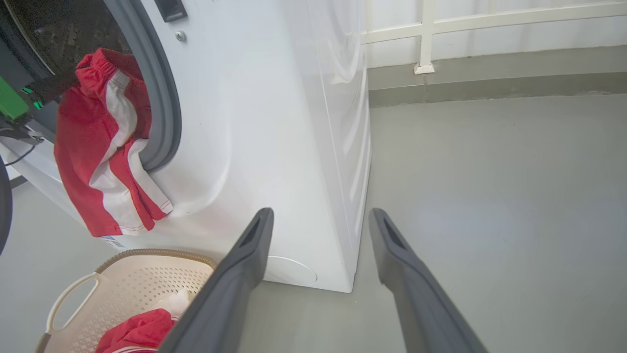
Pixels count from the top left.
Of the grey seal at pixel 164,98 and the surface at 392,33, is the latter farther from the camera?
Yes.

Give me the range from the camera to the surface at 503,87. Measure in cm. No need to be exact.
73 centimetres.

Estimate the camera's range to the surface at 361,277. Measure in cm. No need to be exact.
43 centimetres.

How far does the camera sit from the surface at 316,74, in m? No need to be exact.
0.19 metres.

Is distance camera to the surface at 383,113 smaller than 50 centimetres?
No.

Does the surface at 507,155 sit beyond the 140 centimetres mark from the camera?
No.

